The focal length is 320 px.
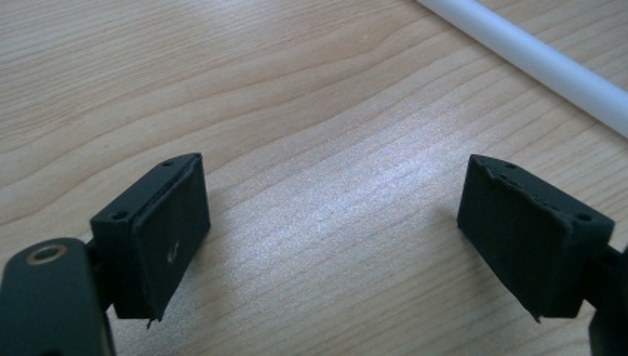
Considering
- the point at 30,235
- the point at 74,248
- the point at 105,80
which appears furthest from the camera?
the point at 105,80

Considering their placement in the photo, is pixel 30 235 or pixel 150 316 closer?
pixel 150 316

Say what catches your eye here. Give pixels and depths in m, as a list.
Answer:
- straw (533, 60): 0.126 m

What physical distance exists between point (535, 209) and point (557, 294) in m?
0.016

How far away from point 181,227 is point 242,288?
29 mm

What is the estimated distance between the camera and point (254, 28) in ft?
0.456

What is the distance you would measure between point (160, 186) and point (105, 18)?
0.374ft

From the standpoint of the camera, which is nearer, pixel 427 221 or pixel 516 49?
pixel 427 221

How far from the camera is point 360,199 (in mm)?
107

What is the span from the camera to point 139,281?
0.211 feet

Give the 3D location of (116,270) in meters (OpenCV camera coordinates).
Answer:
(-0.040, 0.019, 0.064)

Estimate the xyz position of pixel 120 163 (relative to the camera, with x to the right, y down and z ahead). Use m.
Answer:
(-0.067, -0.005, 0.111)

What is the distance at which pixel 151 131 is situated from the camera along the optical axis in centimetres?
11.7

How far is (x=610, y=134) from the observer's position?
0.390ft

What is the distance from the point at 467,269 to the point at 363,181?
42mm

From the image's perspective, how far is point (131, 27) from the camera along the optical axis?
5.45 inches

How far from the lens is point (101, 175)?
109 millimetres

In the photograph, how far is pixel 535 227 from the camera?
6.3 cm
